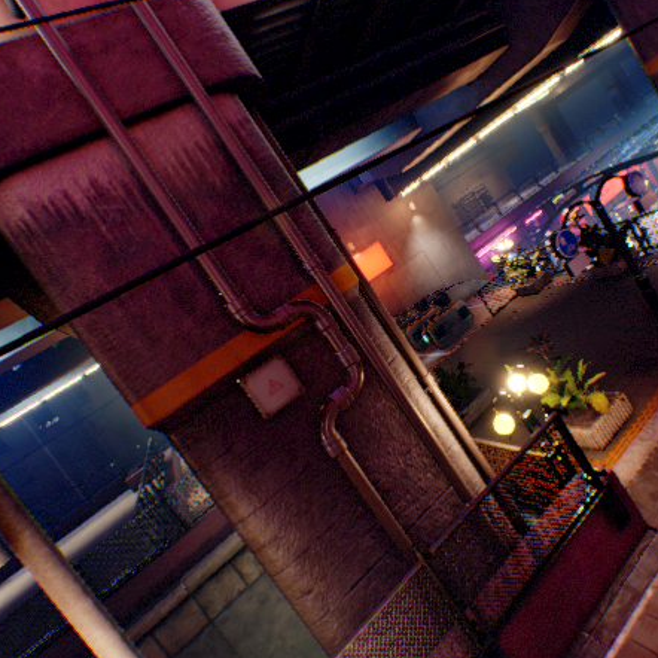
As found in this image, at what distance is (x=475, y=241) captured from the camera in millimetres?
33085

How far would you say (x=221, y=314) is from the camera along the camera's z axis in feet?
19.9

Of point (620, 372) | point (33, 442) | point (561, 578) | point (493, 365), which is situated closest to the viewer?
point (561, 578)

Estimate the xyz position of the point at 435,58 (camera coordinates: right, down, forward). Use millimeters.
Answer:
(2903, -7351, 12119)

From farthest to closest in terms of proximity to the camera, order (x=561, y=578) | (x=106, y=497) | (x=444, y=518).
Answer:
1. (x=106, y=497)
2. (x=444, y=518)
3. (x=561, y=578)

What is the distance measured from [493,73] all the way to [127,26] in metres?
12.3

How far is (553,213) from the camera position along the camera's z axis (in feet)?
99.5

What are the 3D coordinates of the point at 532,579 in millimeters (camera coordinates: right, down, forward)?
(2254, 2733, 5254)

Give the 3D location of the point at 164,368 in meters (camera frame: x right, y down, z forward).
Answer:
(-1.87, 0.43, 5.84)

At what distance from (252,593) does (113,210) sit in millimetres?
12697

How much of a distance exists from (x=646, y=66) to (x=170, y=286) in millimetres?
13019

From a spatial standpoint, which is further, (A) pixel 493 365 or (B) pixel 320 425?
(A) pixel 493 365

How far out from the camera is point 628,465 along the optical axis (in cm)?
690

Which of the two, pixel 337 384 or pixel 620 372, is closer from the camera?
pixel 337 384

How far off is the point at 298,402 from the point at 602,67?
167ft

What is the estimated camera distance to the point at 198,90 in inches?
233

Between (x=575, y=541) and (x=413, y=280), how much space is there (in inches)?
847

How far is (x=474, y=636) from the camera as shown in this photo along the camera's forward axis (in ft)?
16.2

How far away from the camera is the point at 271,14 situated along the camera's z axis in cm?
836

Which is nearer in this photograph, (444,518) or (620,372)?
(444,518)

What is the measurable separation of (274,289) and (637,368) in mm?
7402

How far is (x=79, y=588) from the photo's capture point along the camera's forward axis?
3.93m

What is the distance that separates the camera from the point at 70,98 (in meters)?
5.67
